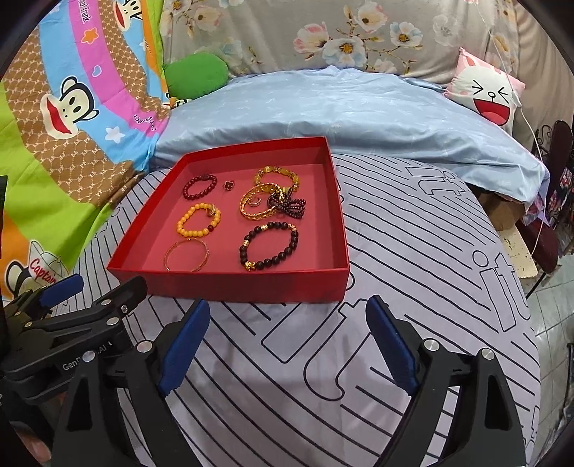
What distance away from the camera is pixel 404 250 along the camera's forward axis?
0.212 metres

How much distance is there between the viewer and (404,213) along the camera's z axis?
248 millimetres

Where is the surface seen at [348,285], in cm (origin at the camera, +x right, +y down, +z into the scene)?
(5.6, 4.0, 19.7)

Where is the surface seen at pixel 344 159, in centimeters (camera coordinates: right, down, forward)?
(9.2, -13.6, 34.3)

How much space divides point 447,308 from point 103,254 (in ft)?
1.495

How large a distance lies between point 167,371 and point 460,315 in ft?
0.741

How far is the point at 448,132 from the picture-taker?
365 mm

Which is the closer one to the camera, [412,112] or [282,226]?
[282,226]

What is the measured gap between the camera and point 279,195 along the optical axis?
0.910 ft

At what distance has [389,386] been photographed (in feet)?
0.431

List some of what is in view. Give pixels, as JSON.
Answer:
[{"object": "dark bead bracelet", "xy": [269, 247]}]

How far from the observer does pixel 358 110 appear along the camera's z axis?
445 mm

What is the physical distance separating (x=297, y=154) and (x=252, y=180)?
8.1cm

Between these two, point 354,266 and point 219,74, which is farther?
point 219,74

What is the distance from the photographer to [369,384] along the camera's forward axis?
0.447 feet

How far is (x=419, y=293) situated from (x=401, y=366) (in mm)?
136

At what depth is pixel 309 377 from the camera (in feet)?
0.485

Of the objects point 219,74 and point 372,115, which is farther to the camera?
point 219,74
